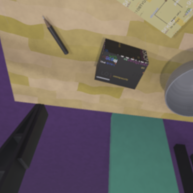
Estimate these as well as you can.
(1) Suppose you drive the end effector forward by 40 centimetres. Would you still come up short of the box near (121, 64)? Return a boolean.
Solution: False
